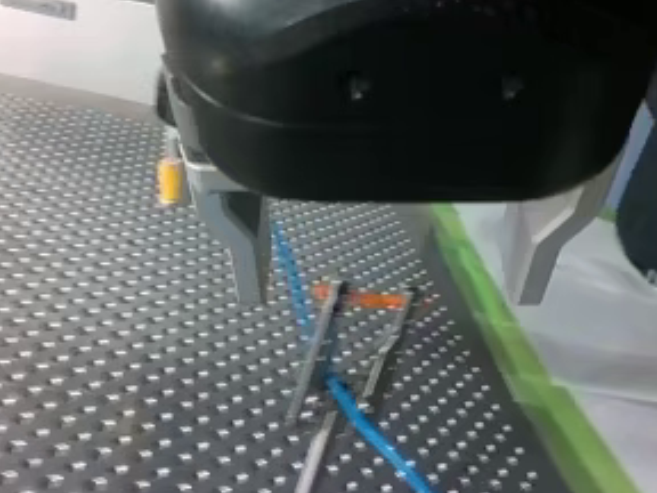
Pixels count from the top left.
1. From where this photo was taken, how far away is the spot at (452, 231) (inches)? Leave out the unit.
29.0
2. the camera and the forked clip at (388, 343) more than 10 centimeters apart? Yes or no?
Yes.
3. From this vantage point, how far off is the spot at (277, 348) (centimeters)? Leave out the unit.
46.5
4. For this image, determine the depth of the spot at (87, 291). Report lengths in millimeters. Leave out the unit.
467
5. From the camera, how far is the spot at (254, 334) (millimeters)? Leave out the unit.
472
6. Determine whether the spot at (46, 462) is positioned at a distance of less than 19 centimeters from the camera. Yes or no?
No.
